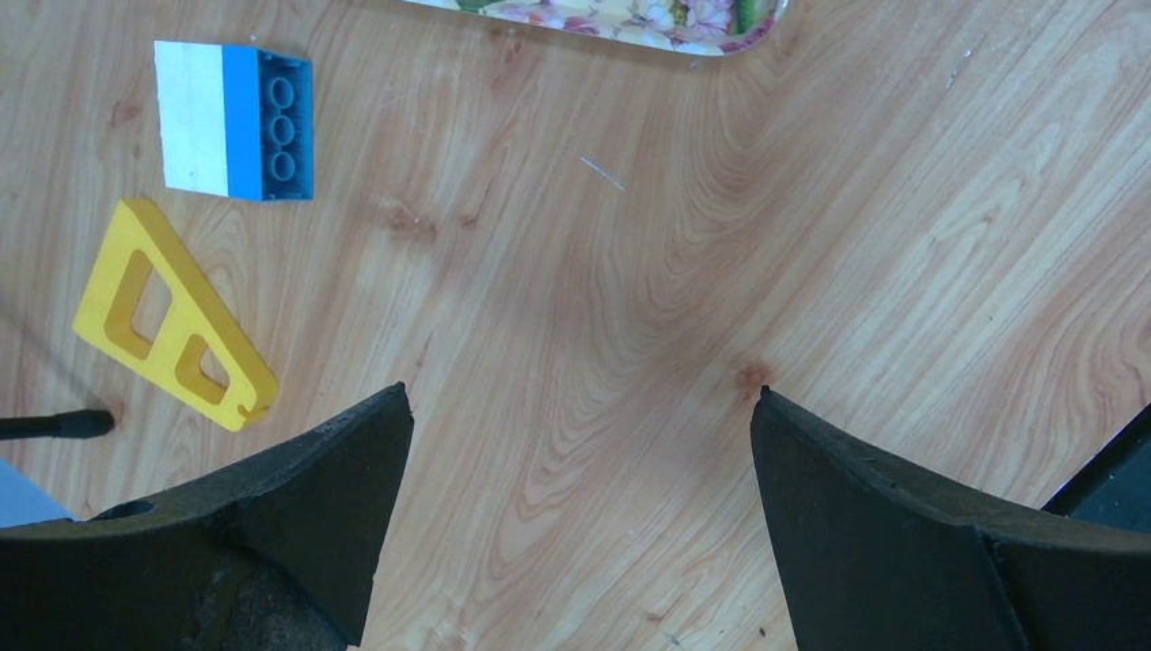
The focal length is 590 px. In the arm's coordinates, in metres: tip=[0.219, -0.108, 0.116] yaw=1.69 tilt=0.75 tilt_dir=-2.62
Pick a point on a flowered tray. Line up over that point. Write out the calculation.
Flowered tray: at (709, 27)
Spot straight below the gripper: (666, 323)
Gap right in the image ≈ 0.012 m
Gap up in the image ≈ 0.113 m
Image right, in the arm's axes = (cos(yaw), sin(yaw)) = (cos(1.69), sin(1.69)) = (-0.119, 0.993)
Image up, in the arm's axes = (-sin(yaw), cos(yaw)) = (-0.993, -0.119)
Move = gap right * image right + gap up * image up = 0.012 * (-0.119, 0.993) + 0.113 * (-0.993, -0.119) = (-0.114, -0.002) m
Target = tip + move = (0.219, -0.108) + (-0.114, -0.002) = (0.105, -0.110) m
Length of the move = sqrt((-0.114)^2 + (-0.002)^2) = 0.114 m
Lined up before moving (within 0.02 m)? 0.114 >= 0.02, so no
